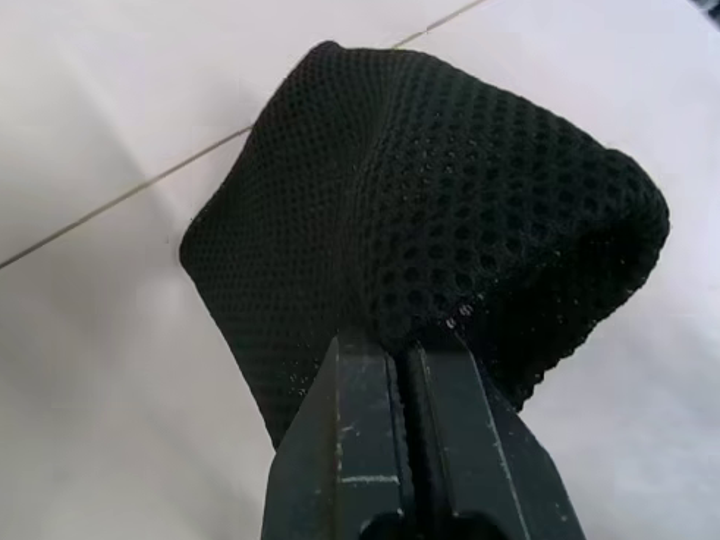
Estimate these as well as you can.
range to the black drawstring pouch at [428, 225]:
9.3 centimetres
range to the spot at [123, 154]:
24.9 centimetres
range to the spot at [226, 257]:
17.6 centimetres
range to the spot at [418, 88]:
12.5 centimetres
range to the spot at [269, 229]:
16.0 centimetres
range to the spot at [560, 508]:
6.0 centimetres
